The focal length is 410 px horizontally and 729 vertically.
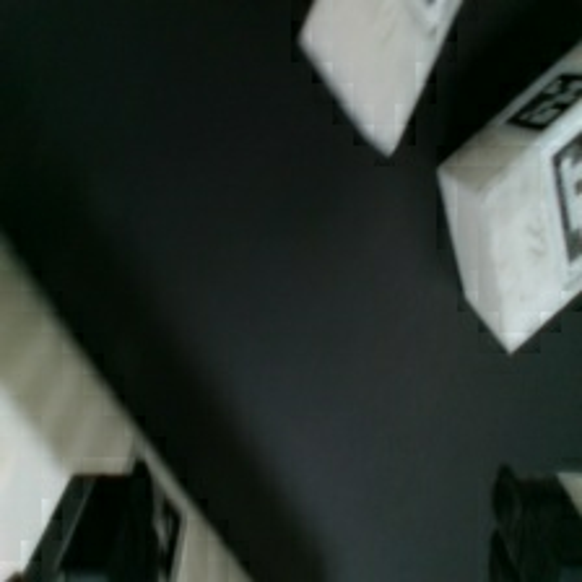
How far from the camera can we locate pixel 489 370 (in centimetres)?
15.6

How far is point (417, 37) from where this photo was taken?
4.19 inches

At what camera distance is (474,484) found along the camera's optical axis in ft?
0.535

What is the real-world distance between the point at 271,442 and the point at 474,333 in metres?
0.079

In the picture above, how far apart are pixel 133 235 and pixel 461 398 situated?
0.406 feet

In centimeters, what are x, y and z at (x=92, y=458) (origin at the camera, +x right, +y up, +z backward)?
(-6.3, -3.0, -12.9)

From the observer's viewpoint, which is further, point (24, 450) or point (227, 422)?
point (227, 422)

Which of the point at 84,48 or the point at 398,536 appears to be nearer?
the point at 84,48

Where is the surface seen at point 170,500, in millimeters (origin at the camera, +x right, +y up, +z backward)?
(-45, -43, -147)

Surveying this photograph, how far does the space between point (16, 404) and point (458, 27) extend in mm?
149

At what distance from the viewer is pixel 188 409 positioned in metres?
0.149

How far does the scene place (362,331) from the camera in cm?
15.0

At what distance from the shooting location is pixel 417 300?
15.0cm

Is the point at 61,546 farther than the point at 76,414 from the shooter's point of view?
No

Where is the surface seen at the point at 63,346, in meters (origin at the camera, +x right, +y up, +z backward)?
(-0.078, -0.011, -0.139)

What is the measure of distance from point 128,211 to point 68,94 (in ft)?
0.087

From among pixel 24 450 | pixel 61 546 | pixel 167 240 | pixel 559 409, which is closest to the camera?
pixel 61 546

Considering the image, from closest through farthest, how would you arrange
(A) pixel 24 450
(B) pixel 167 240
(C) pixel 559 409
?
(A) pixel 24 450 < (B) pixel 167 240 < (C) pixel 559 409

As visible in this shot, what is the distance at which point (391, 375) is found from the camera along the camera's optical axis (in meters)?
0.153

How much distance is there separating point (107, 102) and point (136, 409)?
0.060m

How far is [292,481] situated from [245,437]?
21 millimetres

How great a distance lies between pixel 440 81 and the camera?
0.454 feet

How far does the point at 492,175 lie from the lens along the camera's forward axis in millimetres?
116
